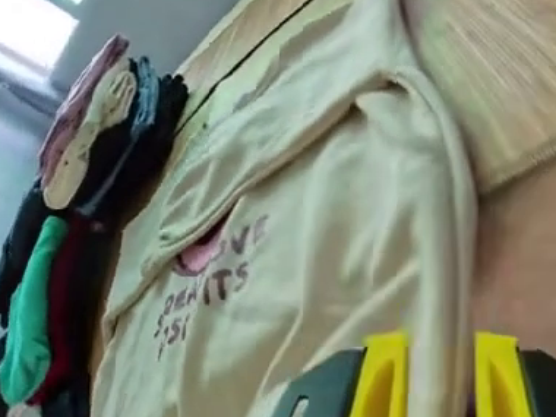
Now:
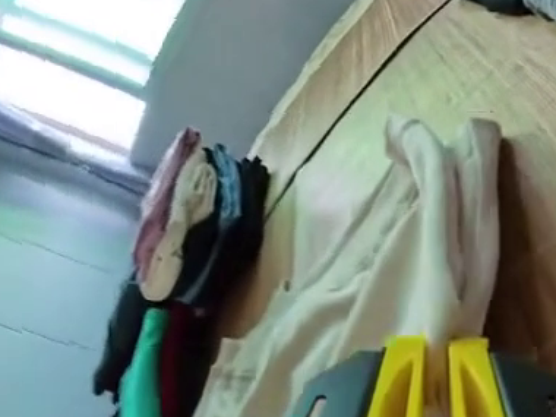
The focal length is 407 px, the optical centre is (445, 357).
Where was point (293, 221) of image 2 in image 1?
[206, 131]
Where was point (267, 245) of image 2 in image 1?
[174, 157]
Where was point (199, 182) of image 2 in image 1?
[119, 87]
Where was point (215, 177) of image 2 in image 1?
[135, 86]
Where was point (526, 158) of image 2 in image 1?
[433, 50]
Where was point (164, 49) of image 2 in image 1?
out of view
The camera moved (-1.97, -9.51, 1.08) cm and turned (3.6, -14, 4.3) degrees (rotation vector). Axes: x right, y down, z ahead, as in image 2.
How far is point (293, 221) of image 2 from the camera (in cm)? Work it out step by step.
Same point in image 1: (206, 131)
Lens distortion: too large to triangulate
Estimated depth ≈ 71.7 cm
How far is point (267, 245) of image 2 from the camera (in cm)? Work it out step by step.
Same point in image 1: (174, 157)
Lens distortion: too large to triangulate
Estimated depth ≈ 81.1 cm
